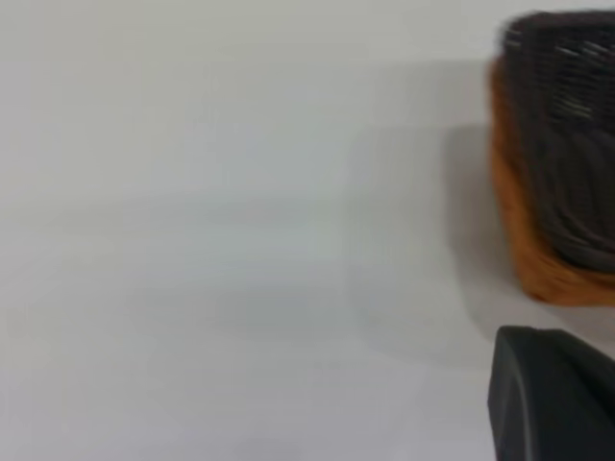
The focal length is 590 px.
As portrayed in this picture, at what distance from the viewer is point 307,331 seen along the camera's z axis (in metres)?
0.400

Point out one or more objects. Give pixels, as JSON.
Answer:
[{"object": "black basket", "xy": [567, 145]}, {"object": "brown basket", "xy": [524, 240]}]

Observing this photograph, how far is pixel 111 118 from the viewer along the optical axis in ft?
1.550

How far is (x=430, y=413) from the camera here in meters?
0.383

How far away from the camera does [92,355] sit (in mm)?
383

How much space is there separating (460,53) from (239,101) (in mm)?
198

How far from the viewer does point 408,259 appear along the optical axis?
1.417 feet

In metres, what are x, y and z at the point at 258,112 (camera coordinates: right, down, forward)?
(-0.045, -0.103, 0.482)

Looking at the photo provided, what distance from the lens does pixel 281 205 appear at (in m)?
0.445

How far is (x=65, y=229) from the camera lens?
1.399ft

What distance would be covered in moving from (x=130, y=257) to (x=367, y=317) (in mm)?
173

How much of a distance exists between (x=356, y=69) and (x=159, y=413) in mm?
316

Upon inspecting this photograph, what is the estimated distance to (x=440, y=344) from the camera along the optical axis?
406 millimetres

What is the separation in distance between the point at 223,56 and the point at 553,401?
1.522ft

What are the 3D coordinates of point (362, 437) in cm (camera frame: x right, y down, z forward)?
(3.1, 12.6, 37.4)
